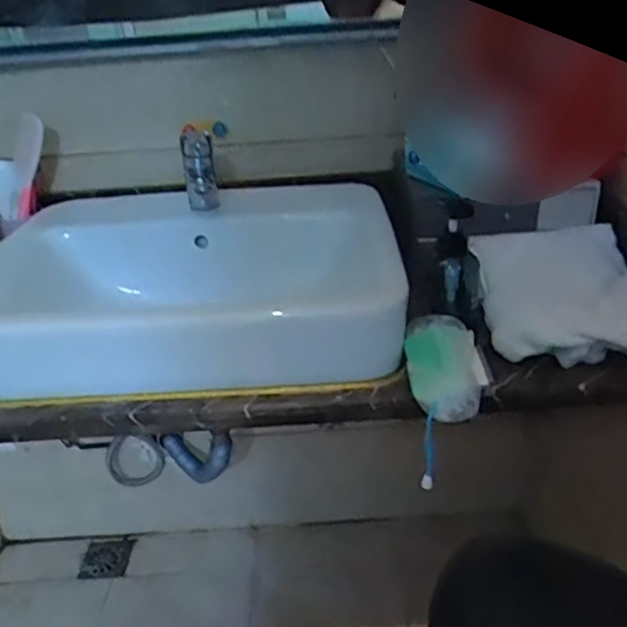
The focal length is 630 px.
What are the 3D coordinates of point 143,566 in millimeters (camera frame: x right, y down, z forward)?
(-350, 519, 1292)

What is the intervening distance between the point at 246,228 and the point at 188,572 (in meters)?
0.76

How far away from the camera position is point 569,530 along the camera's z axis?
1.25m

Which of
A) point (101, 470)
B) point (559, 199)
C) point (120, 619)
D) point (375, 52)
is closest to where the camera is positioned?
point (559, 199)

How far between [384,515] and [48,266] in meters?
0.87

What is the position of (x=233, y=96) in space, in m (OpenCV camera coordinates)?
(-0.138, -0.372, 1.082)

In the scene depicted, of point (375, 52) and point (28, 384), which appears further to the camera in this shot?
point (375, 52)

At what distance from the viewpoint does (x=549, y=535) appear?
4.213 ft

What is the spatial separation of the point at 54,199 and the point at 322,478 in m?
0.76

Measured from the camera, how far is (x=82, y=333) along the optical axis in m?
0.73

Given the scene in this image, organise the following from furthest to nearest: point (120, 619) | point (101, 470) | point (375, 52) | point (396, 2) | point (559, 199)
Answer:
1. point (396, 2)
2. point (101, 470)
3. point (120, 619)
4. point (375, 52)
5. point (559, 199)

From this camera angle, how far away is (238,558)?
1.27 meters

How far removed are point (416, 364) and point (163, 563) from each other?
0.87 meters

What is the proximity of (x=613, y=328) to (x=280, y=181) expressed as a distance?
0.60 m

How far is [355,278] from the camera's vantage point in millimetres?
752

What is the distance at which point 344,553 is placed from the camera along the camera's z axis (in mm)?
1327

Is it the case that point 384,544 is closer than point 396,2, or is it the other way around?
point 384,544

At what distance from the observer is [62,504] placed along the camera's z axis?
1.41 meters

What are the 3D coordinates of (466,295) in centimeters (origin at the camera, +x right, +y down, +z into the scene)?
(18.1, -2.1, 74.3)

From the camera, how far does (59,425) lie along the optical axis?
67.1 centimetres

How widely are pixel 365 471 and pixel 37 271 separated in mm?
747

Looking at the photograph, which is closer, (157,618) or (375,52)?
(375,52)

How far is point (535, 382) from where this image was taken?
2.241ft
